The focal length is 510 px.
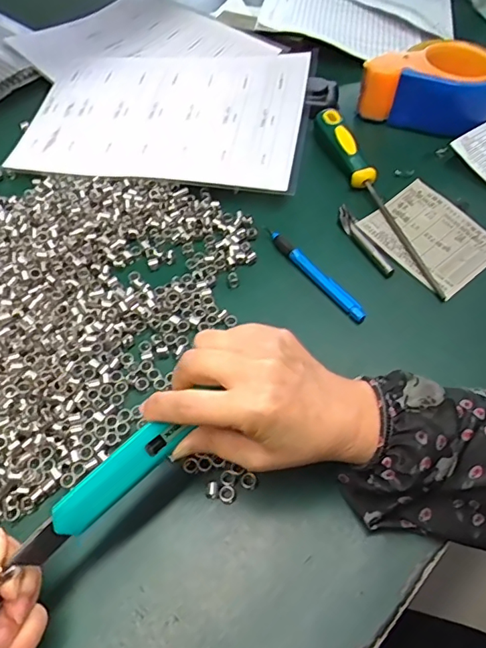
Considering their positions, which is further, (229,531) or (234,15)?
(234,15)

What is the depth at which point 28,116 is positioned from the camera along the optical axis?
0.587m

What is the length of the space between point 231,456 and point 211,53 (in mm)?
520

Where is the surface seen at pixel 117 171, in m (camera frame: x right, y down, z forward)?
(-0.128, -0.156, 0.517)

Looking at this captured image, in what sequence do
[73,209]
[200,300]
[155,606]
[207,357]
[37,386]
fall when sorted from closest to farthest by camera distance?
1. [207,357]
2. [155,606]
3. [37,386]
4. [200,300]
5. [73,209]

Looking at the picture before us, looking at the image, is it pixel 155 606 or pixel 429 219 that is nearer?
pixel 155 606

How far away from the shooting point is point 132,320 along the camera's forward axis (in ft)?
1.400

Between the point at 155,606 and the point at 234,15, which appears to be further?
the point at 234,15

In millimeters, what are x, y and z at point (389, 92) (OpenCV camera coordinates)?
(158, -249, 548)

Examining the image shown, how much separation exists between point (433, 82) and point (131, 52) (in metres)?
0.374

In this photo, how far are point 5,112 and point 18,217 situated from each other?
0.206 metres

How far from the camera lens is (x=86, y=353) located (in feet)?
1.346

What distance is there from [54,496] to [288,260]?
0.273m

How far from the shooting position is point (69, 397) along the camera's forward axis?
388mm

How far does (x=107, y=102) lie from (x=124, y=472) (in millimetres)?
454

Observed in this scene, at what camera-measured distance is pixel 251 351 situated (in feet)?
0.955

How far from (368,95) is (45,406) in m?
0.462

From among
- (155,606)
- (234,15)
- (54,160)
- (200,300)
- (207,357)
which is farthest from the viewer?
(234,15)

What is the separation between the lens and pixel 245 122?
0.543 m

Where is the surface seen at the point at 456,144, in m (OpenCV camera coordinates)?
(0.217, -0.182, 0.518)

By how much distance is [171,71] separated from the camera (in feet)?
1.991

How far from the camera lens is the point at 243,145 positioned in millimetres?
520

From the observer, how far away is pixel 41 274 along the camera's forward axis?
44.1 centimetres
